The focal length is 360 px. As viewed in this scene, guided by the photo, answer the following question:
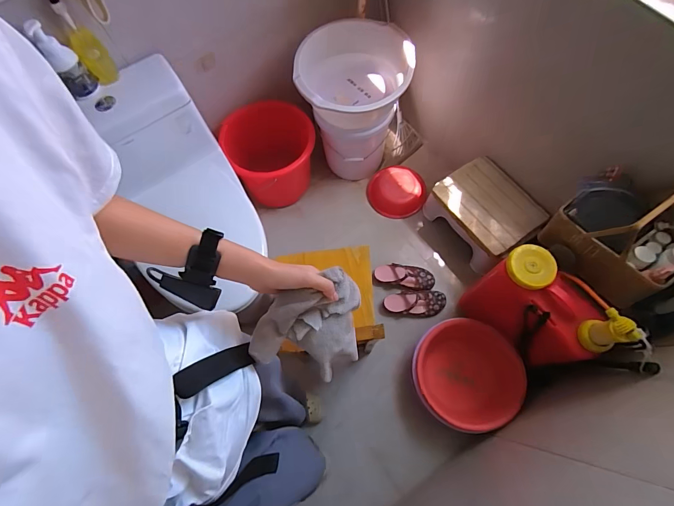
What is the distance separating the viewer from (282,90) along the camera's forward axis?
1.36 metres

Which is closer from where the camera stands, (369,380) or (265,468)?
(265,468)

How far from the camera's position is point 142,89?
3.328 feet

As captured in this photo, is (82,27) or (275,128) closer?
(82,27)

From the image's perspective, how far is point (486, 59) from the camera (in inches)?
54.77

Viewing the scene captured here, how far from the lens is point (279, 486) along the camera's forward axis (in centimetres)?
62.7

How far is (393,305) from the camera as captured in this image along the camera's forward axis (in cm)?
136.1

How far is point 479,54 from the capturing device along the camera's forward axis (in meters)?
1.39

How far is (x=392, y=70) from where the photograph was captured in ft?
4.28

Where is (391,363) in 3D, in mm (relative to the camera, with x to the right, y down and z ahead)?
(204, 410, 1326)

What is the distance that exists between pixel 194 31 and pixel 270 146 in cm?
48.3

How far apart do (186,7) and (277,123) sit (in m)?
0.48

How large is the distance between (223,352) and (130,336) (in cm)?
21.6

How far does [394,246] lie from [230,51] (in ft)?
3.17

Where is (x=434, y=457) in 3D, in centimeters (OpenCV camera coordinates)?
(32.4, 67.8, 118.2)

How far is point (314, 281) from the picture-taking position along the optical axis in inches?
18.09

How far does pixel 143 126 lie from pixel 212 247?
838 mm

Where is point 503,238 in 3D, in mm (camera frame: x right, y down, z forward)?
(587, -51, 1253)

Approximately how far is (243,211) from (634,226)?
1075 millimetres

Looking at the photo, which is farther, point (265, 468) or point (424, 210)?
point (424, 210)

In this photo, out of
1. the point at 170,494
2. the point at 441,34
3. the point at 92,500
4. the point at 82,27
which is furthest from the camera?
the point at 441,34

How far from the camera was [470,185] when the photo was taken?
1.36 m

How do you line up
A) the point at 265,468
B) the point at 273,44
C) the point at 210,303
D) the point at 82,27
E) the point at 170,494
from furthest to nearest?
the point at 273,44
the point at 82,27
the point at 265,468
the point at 210,303
the point at 170,494
